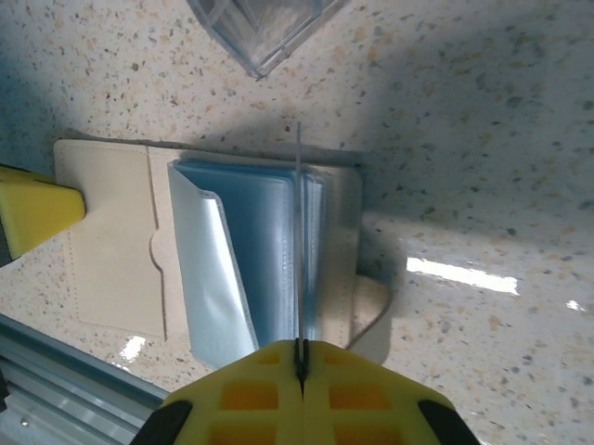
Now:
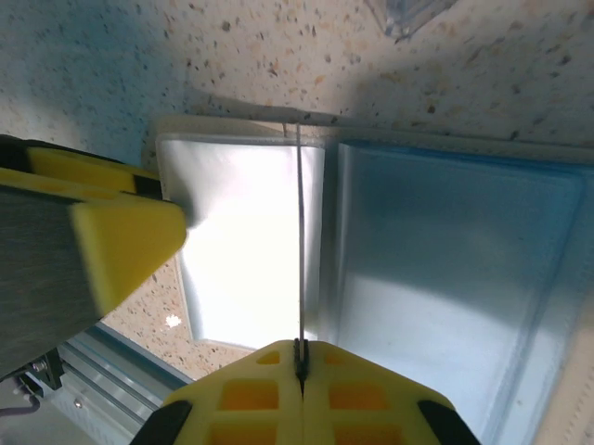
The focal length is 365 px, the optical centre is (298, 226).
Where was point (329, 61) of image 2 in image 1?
[213, 94]
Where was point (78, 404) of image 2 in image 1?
[25, 423]
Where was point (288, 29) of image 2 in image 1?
[182, 70]
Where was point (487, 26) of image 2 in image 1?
[314, 70]
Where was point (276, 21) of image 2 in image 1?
[172, 64]
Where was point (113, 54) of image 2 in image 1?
[42, 87]
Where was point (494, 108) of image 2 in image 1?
[326, 127]
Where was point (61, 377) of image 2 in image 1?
[6, 399]
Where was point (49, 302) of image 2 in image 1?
out of view
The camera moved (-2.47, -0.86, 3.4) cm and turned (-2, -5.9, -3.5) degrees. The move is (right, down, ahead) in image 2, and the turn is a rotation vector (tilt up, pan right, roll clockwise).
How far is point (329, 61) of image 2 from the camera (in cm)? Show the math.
Match in image 1: (213, 94)
Lens distortion: small
With the camera's turn undone = (213, 94) rotated by (2, 5.9, 3.5) degrees = (259, 78)
Parallax in x = 259 - 329 = -70 px
Pixels from centre = 259 - 298 = -39 px
Depth = (focal length × move right - pixels from centre × move ahead) / parallax = (365 × (-2.47) - (-39) × 3.4) / (-70) = (-901.55 - (-132.6)) / (-70) = -768.95 / (-70) = 11.0 cm
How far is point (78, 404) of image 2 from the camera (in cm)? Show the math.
Match in image 1: (25, 423)
Lens distortion: small
With the camera's turn undone = (25, 423) rotated by (2, 5.9, 3.5) degrees = (74, 380)
Parallax in y = 380 - 404 = -24 px
Pixels from centre = 380 - 226 = 154 px
Depth = (focal length × move down - pixels from centre × move ahead) / parallax = (365 × (-0.86) - 154 × 3.4) / (-24) = (-313.9 - 523.6) / (-24) = -837.5 / (-24) = 34.9 cm
